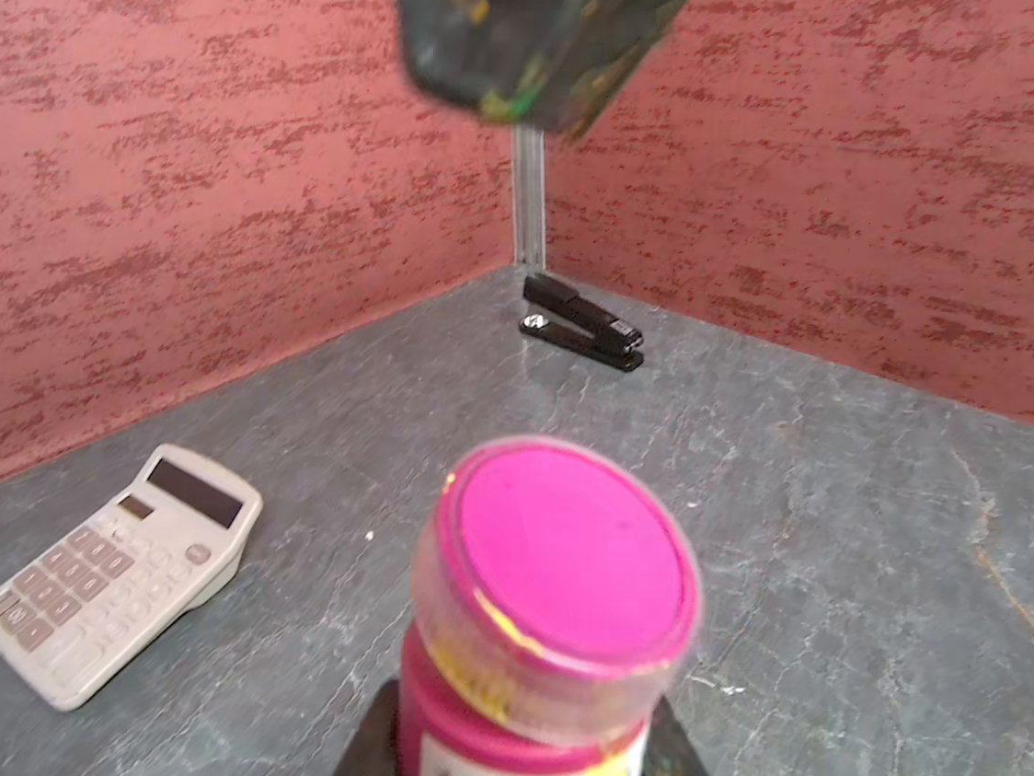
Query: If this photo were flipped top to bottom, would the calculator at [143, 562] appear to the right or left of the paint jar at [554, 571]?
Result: left
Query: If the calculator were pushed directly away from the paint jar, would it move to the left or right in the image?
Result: left
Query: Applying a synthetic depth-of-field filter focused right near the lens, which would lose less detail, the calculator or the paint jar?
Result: the paint jar
